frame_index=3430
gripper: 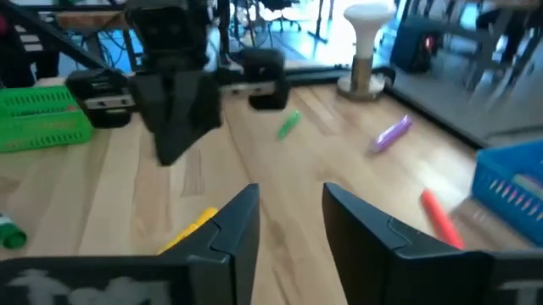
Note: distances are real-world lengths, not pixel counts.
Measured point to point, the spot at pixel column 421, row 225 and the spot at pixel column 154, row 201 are 305 mm apart.
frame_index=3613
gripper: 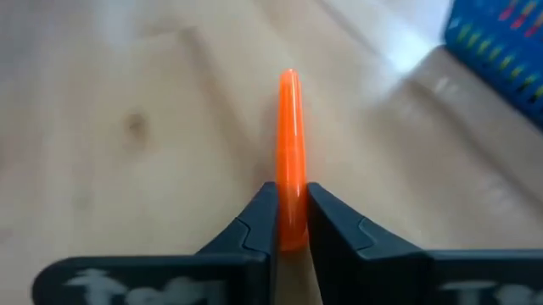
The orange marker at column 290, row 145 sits 118 mm from the camera.
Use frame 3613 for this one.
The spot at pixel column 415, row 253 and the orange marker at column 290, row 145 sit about 79 mm from each other.
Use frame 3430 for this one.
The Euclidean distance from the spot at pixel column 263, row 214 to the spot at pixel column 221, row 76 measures 157 mm.
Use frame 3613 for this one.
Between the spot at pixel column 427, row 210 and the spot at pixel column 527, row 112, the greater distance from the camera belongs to the spot at pixel column 527, row 112.
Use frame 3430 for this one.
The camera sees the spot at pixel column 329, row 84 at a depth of 635 mm.
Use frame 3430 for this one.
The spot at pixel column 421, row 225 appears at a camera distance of 304 mm.
